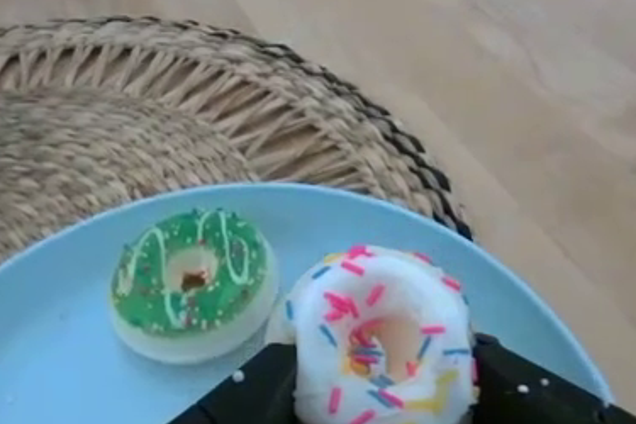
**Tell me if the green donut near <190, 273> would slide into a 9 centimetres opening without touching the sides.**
yes

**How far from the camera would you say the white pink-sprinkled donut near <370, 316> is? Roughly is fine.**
Depth: 10 centimetres.

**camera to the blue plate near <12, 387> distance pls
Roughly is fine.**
Depth: 15 centimetres.

